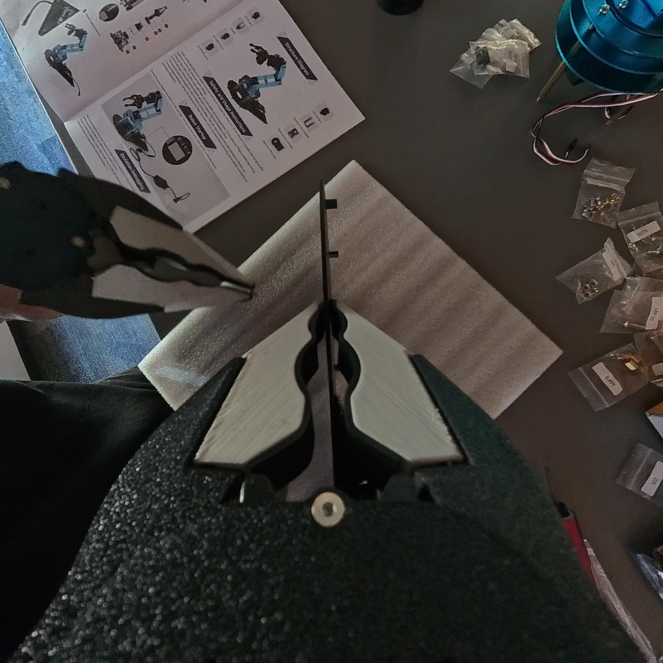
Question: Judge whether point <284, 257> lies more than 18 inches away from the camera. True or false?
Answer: False

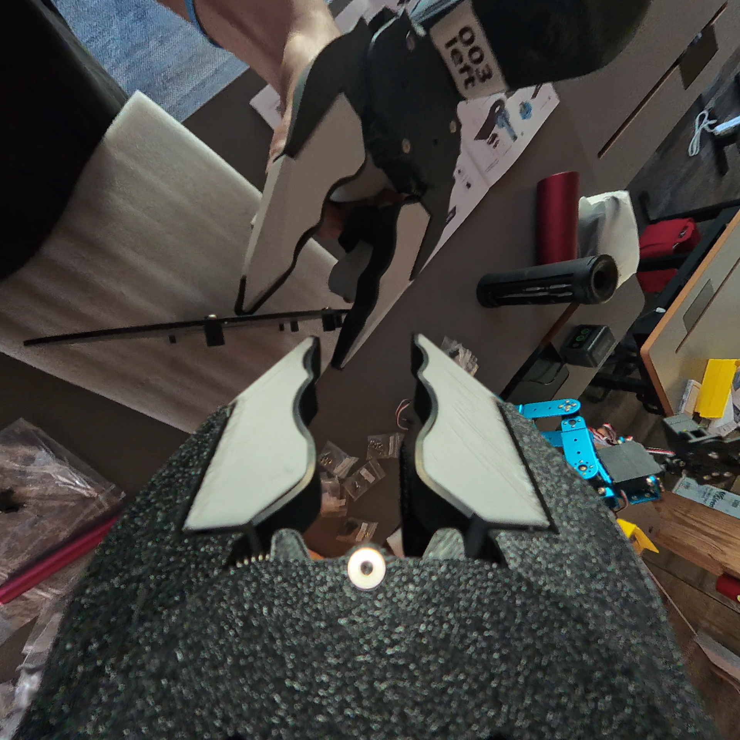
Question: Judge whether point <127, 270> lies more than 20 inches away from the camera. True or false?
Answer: False

